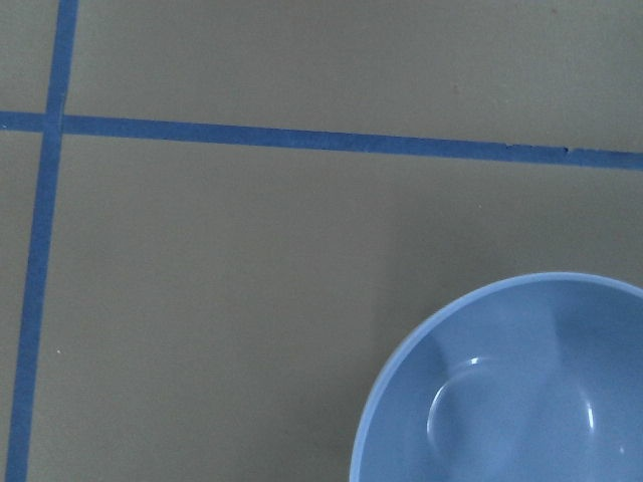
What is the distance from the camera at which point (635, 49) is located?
251 millimetres

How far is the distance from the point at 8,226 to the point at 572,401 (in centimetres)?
28.8

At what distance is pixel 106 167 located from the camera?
23.4 centimetres

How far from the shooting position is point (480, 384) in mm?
225

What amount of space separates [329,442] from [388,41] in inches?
8.12

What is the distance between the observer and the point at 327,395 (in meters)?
0.230

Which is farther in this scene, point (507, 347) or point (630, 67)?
point (630, 67)

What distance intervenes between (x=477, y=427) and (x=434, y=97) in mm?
166

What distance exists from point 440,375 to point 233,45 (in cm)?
19.5

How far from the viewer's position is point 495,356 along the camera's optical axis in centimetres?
22.5

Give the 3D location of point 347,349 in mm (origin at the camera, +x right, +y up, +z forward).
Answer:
(12, -53, 232)

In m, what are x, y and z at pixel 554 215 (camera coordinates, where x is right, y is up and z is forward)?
(0.120, 0.015, 0.241)

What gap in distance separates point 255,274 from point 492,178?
13.1cm

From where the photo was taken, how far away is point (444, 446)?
0.221 meters

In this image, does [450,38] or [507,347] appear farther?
[450,38]

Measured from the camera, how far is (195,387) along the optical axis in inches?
8.96

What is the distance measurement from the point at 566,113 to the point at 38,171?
10.73 inches

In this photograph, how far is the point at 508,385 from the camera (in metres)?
0.226

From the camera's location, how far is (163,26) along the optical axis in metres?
0.241

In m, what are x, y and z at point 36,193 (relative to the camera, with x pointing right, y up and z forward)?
(-0.142, 0.025, 0.232)
